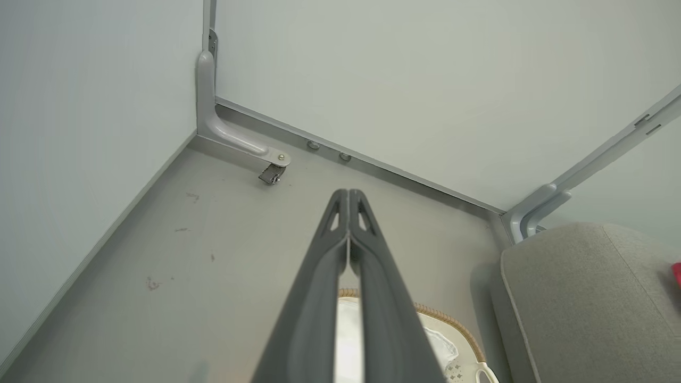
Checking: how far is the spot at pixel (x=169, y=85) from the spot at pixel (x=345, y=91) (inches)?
roughly 13.6 inches
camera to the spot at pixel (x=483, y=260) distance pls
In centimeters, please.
Close to 74.8 centimeters.
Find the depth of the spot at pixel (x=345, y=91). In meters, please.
Somewhere near 0.589 meters.
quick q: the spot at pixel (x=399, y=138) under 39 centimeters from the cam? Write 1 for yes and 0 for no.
0
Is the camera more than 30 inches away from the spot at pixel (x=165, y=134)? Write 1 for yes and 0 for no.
0
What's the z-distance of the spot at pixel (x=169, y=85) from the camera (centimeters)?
Close to 38.2 centimeters.
